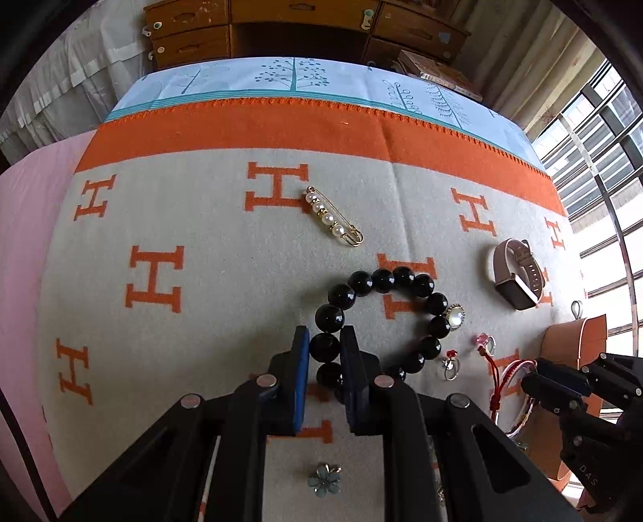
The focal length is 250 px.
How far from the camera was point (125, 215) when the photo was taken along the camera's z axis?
145mm

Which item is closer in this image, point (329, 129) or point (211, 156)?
point (211, 156)

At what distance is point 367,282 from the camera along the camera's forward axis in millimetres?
146

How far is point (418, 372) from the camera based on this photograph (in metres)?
0.14

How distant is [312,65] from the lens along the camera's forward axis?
234 millimetres

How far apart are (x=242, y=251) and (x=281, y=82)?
0.20m

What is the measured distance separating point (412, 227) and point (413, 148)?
90 millimetres

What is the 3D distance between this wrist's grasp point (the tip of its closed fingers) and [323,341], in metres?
0.01

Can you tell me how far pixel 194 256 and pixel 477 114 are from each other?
41.6cm

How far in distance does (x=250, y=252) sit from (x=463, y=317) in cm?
15.7

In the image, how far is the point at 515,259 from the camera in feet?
0.61

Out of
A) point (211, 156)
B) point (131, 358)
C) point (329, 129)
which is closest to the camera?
point (131, 358)

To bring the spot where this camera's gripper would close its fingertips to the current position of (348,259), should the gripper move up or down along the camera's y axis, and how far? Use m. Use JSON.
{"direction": "up", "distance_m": 0.043}

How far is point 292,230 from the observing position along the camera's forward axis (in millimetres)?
160

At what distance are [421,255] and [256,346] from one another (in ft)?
0.42

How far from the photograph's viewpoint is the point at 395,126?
0.683 feet

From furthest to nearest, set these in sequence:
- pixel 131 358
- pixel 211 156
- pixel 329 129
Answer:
pixel 329 129 → pixel 211 156 → pixel 131 358

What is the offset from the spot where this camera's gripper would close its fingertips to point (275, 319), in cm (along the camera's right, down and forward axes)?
(-2.6, -0.7, 1.2)

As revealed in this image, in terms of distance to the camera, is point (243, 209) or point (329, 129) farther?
point (329, 129)

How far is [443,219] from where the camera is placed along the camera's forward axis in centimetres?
18.2

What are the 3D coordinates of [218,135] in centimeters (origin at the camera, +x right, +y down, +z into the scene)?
(-8.7, -11.8, 17.6)

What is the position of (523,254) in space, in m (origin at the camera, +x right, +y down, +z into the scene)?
(0.194, -0.017, 0.177)

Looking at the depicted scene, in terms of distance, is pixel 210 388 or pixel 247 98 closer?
pixel 210 388

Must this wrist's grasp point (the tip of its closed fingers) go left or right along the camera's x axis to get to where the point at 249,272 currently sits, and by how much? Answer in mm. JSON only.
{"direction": "left", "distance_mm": 43}

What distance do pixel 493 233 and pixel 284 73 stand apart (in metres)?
0.29

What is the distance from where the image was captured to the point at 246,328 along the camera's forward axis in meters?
0.14

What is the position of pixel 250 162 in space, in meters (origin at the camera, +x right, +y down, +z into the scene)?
(-0.054, -0.085, 0.172)
